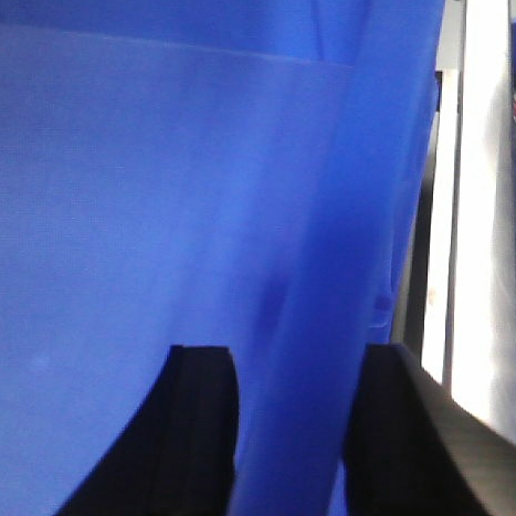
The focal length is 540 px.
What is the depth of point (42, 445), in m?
0.25
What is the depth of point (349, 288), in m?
0.11
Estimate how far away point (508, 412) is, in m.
0.29
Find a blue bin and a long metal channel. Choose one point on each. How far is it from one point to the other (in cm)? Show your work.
Blue bin: at (185, 165), depth ≈ 30.1 cm
Long metal channel: at (484, 316), depth ≈ 31.2 cm
Difference across the image ≈ 18.9 cm
Depth difference = 31.2 - 30.1 = 1.1 cm
Straight-line distance = sqrt(difference across the image^2 + depth difference^2) = sqrt(18.9^2 + 1.1^2) = 18.9 cm
